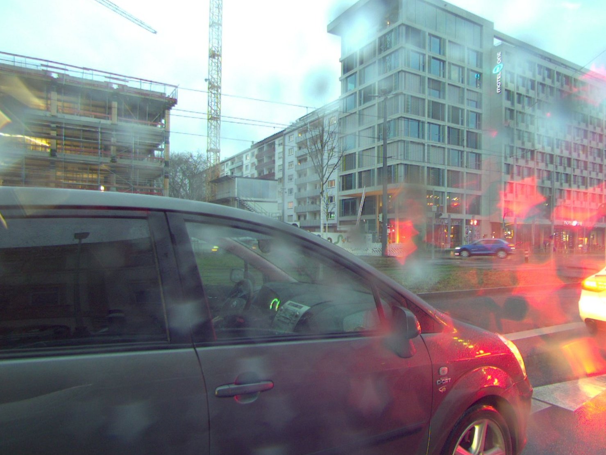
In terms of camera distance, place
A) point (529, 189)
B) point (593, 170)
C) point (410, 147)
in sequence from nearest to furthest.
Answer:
point (410, 147) → point (529, 189) → point (593, 170)

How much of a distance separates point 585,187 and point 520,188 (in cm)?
2049

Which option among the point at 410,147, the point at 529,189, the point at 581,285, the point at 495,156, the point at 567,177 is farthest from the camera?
the point at 567,177

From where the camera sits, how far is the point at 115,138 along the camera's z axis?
46.4m

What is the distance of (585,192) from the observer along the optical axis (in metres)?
77.9

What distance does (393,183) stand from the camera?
56.0 m

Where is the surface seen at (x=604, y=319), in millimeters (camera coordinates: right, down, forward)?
(3971, 1172, 5440)

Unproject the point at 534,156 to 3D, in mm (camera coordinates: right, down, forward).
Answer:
(38865, -11372, 69227)

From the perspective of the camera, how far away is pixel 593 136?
7978 centimetres

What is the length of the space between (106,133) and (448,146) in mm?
46516

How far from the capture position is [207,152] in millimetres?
65772

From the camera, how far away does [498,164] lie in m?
64.1

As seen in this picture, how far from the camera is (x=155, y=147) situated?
4215 centimetres

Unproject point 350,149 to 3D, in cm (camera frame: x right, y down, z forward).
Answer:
(751, -1191, 6447)

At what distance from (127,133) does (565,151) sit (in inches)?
2881

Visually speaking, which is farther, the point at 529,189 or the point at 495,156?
the point at 529,189

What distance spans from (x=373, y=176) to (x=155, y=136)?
101 feet

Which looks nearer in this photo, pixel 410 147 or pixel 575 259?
pixel 575 259

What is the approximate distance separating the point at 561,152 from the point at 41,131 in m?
80.4

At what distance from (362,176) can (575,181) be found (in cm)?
4343

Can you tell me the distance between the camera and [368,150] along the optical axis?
61421 mm

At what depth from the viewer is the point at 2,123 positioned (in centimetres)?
4053

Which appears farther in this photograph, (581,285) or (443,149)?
(443,149)
